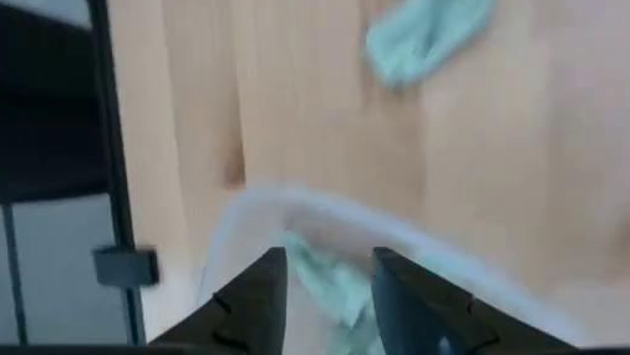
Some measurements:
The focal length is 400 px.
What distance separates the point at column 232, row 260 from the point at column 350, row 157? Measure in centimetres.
around 9.0 centimetres
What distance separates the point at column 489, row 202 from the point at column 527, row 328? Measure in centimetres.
around 11.6 centimetres
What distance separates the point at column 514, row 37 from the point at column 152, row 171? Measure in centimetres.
around 20.0 centimetres
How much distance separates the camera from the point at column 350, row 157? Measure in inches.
around 7.6 inches
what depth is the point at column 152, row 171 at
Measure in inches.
around 9.5 inches
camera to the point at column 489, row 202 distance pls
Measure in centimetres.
around 17.3 centimetres
